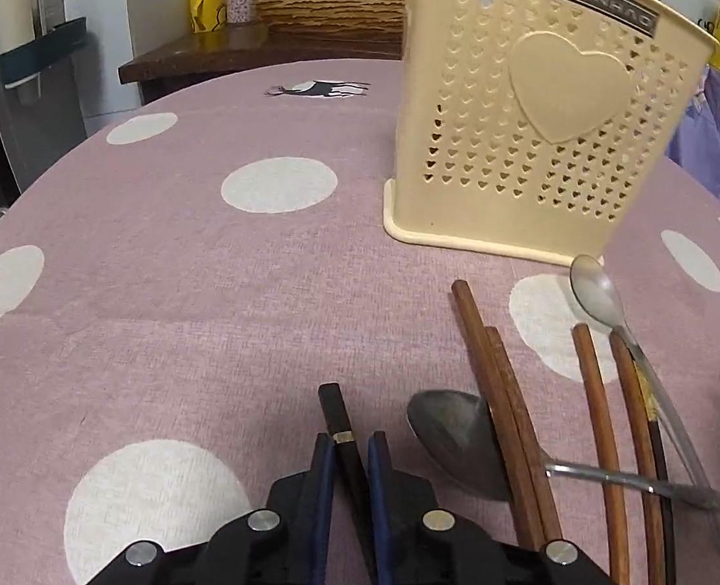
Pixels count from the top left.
> What is the distance between the camera and the cream utensil basket @ (538, 114)?
14.4 centimetres.
> Tell me the distance between the cream utensil basket @ (538, 114) and the wooden counter @ (253, 42).
62.2 centimetres.
> how far apart the point at (160, 497) and the point at (129, 54)
81.0 centimetres.
